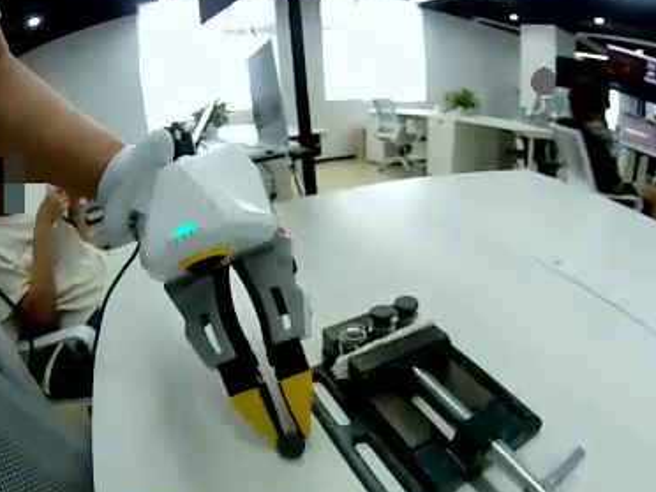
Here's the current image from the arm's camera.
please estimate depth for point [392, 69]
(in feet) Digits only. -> 15.5
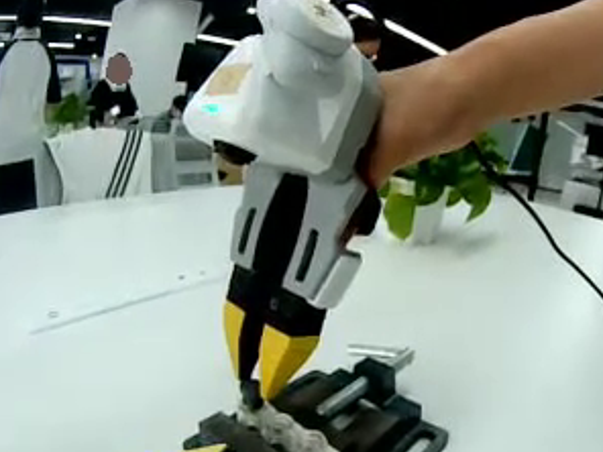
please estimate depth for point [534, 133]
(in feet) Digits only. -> 7.1
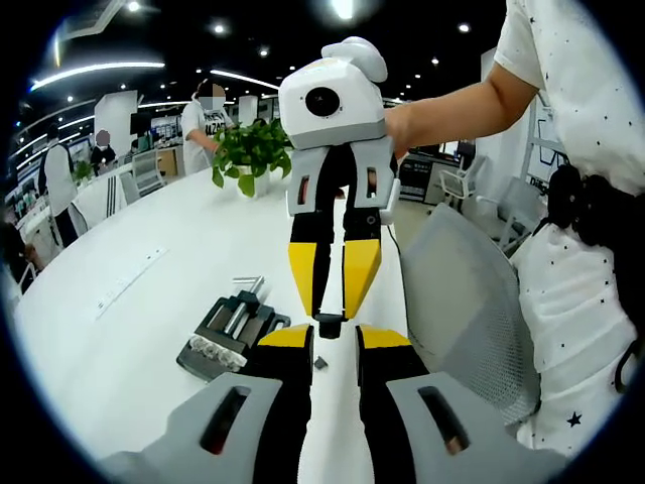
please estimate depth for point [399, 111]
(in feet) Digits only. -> 0.7
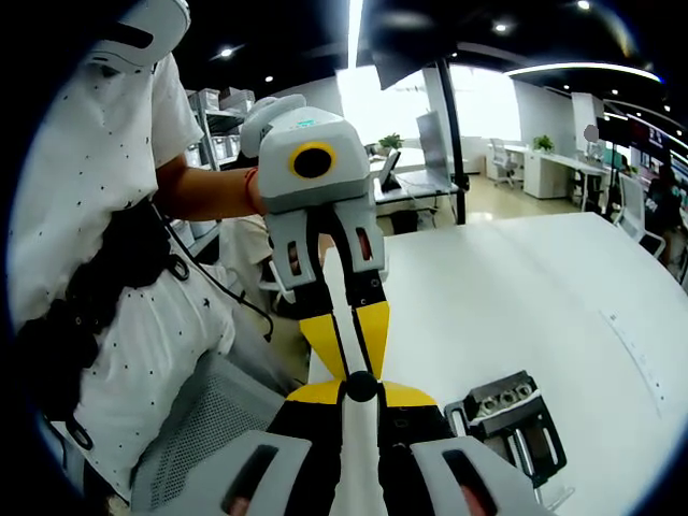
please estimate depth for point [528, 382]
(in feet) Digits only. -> 0.6
